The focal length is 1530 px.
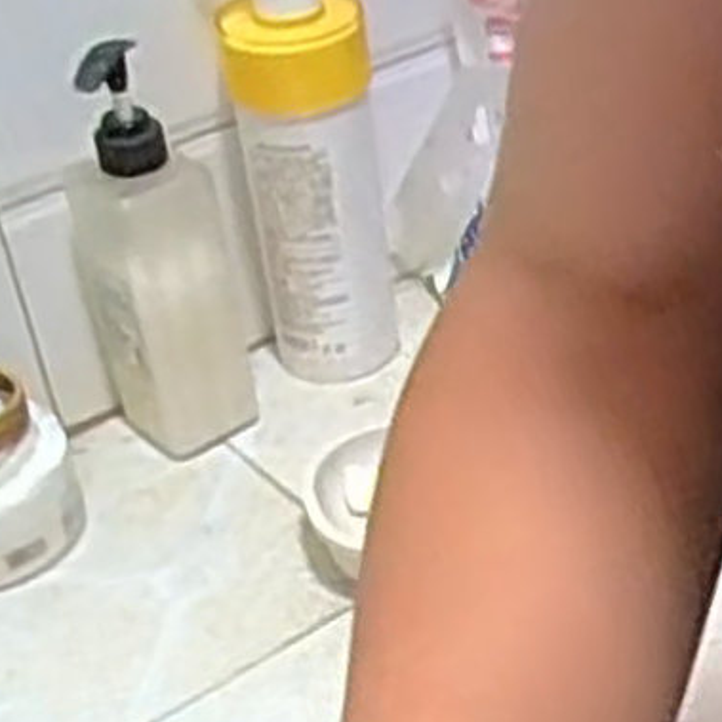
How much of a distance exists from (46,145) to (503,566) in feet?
3.643

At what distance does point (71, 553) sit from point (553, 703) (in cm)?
57.3

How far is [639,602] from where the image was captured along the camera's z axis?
301 millimetres

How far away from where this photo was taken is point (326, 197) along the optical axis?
88.1 centimetres

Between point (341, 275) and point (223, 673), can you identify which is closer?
point (223, 673)

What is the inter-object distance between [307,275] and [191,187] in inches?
4.15

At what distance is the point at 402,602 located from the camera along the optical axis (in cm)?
29.8

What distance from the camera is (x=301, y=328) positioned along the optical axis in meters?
0.925

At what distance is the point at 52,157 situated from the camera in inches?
53.93

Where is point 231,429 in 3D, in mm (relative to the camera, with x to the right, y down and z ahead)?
(-76, 41, 914)

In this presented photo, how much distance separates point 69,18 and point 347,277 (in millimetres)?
469

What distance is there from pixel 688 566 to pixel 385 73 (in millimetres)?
703

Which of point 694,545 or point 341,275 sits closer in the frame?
point 694,545

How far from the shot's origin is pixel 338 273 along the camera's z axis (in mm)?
907

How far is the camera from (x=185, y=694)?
72.3 cm

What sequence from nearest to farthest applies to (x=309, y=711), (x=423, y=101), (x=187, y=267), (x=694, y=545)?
(x=694, y=545) → (x=309, y=711) → (x=187, y=267) → (x=423, y=101)

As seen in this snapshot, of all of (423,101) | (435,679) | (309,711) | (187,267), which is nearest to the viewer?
(435,679)

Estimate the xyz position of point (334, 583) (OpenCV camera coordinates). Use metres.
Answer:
(-0.014, 0.115, 0.782)

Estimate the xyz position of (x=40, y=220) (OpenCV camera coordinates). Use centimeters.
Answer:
(-17.5, -7.6, 87.4)

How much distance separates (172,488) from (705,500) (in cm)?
57.9

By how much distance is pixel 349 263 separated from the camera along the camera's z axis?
0.905m

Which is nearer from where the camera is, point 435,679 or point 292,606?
point 435,679

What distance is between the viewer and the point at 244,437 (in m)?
0.901
